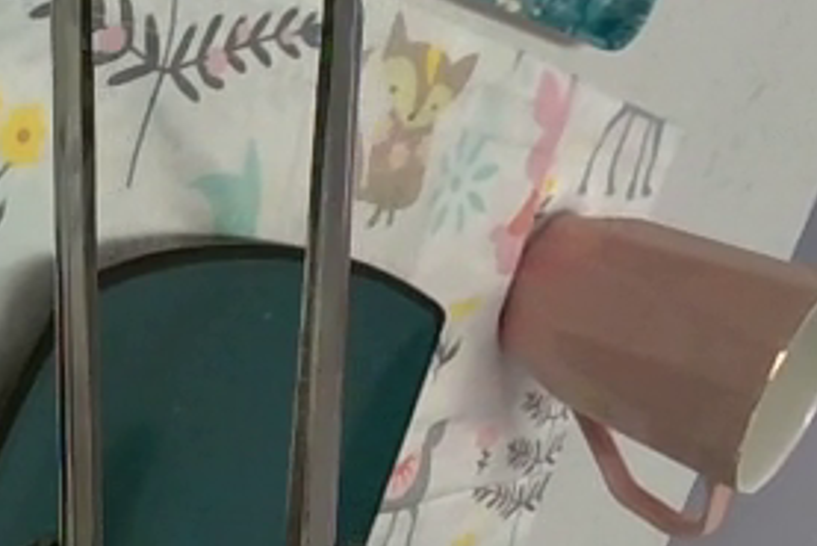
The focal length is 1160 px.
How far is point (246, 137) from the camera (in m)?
0.313
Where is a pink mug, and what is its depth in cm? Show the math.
Location: (691, 346)
Edges: (504, 312), (806, 425)
Apparent span = √((806 − 504)² + (425 − 312)²) = 322 px
Actual span ≈ 12.1 cm
Depth = focal length × actual span ÷ apparent span = 1160 × 12.1 ÷ 322 = 43.6 cm
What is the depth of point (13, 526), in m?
0.286
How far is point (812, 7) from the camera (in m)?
0.569
